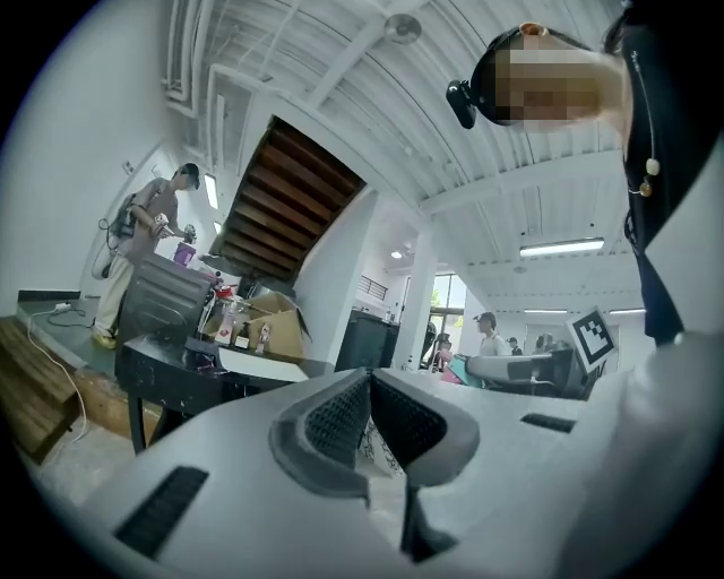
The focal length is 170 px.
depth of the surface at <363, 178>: 1.649 meters
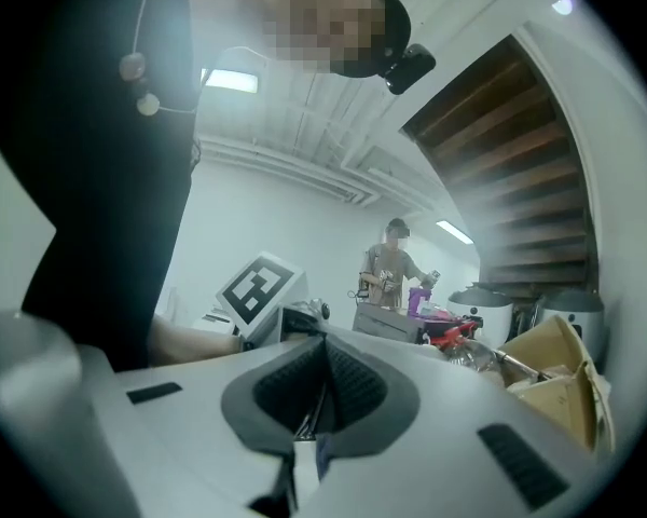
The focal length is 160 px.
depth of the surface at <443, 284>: 2.626 meters
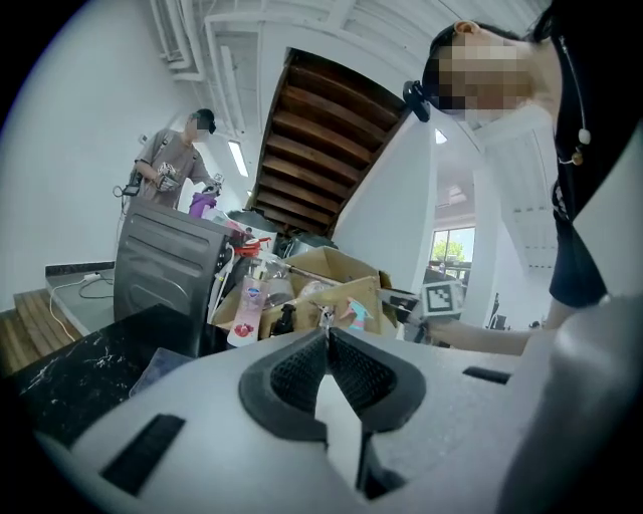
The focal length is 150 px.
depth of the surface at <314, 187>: 1.909 meters
